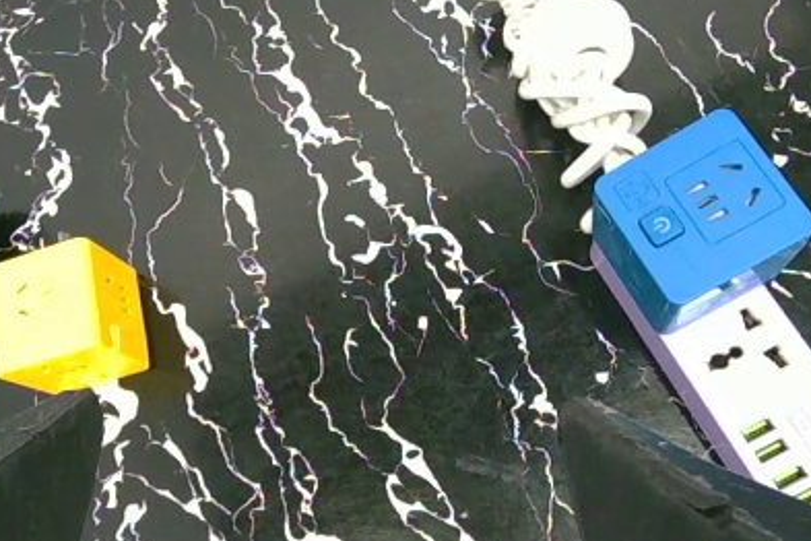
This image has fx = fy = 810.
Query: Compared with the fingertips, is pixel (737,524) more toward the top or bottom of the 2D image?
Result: Bottom
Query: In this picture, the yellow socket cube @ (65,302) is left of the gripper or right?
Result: Left
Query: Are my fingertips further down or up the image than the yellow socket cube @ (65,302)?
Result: Down
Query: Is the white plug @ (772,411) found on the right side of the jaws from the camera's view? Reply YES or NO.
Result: YES
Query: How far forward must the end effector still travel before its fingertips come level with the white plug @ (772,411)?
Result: 4.0 inches
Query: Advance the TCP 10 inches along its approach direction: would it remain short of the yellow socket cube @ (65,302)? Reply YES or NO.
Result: NO
